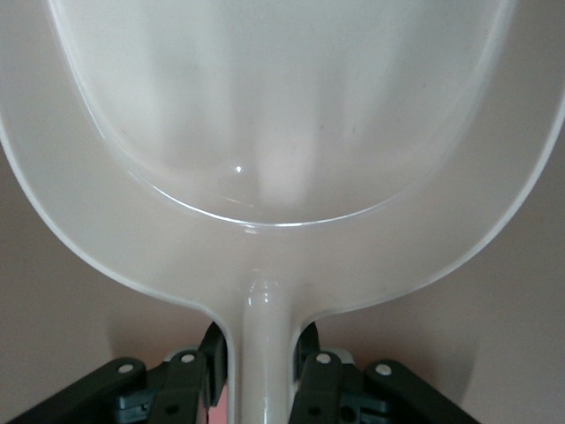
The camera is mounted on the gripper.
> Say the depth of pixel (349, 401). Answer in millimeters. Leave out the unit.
107
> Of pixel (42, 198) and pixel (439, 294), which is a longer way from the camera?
pixel (439, 294)
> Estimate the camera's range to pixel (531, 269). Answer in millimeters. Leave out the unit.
280
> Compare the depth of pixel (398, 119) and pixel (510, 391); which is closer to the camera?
pixel (398, 119)
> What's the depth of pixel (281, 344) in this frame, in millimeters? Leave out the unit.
142
